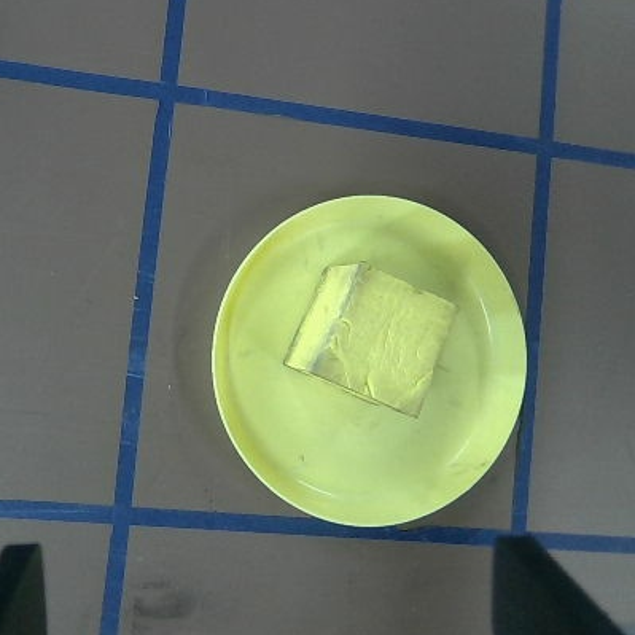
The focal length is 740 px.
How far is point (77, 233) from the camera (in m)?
0.405
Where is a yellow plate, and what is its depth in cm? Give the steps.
Pixel: (350, 462)
Edge pixels: (256, 474), (483, 246)
Size in the image = sqrt((483 - 256)^2 + (474 - 246)^2) = 322 px
True size: about 18.3 cm
Distance from the camera = focal length * true size / size in the image = 740 * 18.3 / 322 = 42.1 cm
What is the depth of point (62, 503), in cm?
39.8
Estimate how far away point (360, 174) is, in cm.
43.2
